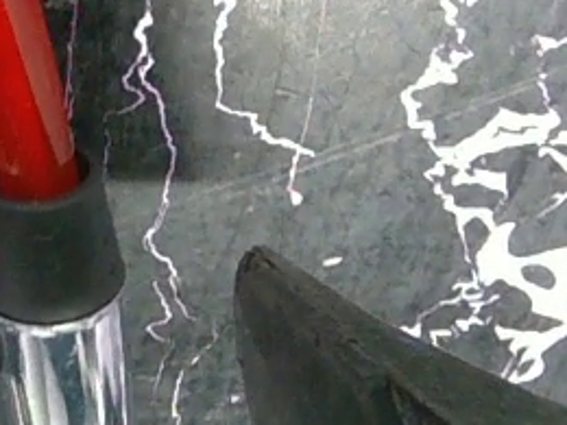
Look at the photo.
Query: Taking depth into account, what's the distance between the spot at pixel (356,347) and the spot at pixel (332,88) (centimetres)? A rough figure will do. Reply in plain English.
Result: The distance of the spot at pixel (356,347) from the spot at pixel (332,88) is about 7 cm.
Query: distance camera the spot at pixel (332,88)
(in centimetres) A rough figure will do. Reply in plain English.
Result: Relative to the camera, the spot at pixel (332,88) sits at a depth of 16 cm.
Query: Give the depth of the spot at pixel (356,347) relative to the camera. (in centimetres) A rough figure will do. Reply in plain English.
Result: The z-distance from the camera to the spot at pixel (356,347) is 11 cm.
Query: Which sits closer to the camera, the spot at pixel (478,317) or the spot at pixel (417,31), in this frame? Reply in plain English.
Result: Depth-wise, of the spot at pixel (478,317) and the spot at pixel (417,31), the nearer is the spot at pixel (417,31).
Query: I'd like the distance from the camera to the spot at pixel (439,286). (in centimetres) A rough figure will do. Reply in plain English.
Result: The range from the camera to the spot at pixel (439,286) is 20 cm.
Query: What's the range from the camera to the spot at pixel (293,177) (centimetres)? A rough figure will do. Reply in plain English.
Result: Looking through the camera, the spot at pixel (293,177) is about 17 cm away.
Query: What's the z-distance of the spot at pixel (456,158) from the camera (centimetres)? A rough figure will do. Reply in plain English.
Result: In this image, the depth of the spot at pixel (456,158) is roughly 18 cm.
